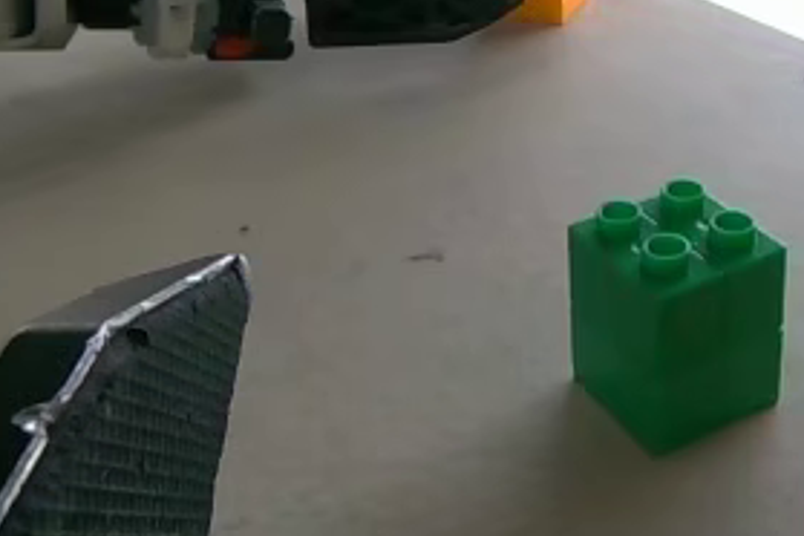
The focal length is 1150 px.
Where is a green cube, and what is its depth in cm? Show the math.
Location: (672, 275)
Opposite edges: (675, 183), (682, 445)
Span in the image = sqrt((682 - 675)**2 + (445 - 183)**2) = 262 px
Physical span ~ 5.2 cm
Depth = focal length * physical span / span in the image = 1150 * 5.2 / 262 = 22.8 cm
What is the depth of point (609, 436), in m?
0.227
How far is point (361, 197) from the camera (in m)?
0.314
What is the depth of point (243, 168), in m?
0.331
